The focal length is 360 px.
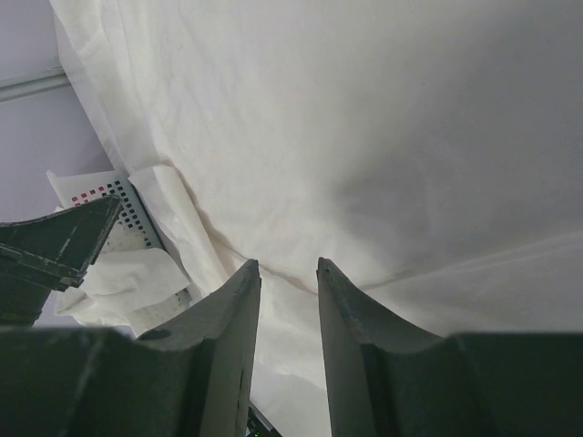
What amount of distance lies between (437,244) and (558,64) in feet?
0.206

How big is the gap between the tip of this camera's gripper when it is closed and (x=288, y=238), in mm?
63

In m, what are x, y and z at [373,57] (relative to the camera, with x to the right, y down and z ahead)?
(0.025, -0.051, 0.109)

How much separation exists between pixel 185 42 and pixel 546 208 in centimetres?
20.1

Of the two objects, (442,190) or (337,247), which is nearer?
(442,190)

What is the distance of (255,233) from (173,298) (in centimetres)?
43.9

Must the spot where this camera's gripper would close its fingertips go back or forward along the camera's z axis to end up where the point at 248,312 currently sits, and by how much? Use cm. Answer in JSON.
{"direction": "back", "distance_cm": 5.4}

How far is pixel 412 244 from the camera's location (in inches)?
5.16

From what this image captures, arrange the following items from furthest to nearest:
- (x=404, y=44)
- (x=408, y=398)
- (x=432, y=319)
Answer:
(x=432, y=319), (x=404, y=44), (x=408, y=398)

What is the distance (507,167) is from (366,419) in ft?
0.232

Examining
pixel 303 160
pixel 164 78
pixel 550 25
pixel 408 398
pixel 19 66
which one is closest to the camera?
pixel 408 398

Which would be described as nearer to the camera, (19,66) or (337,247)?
(337,247)

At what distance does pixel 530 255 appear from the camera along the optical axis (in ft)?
0.314

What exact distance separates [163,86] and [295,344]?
21.9 cm

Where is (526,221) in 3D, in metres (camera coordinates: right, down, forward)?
(0.062, 0.000, 0.093)

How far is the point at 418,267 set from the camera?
134mm

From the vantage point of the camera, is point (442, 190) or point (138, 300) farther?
point (138, 300)

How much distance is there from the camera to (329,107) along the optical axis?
13.5 centimetres

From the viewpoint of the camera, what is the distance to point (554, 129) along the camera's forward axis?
7.9cm

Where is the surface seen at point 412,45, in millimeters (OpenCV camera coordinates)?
(33, -49, 98)

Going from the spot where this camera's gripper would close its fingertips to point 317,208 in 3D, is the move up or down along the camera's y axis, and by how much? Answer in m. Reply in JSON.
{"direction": "up", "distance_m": 0.025}

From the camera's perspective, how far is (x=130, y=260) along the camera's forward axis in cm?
53.2

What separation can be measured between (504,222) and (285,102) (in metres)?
0.099

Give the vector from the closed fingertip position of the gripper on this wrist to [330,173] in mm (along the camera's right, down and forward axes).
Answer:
(17, -39, 3)

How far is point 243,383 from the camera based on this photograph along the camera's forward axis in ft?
0.315

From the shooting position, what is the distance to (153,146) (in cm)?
36.4

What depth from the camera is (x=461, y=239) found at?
112 mm
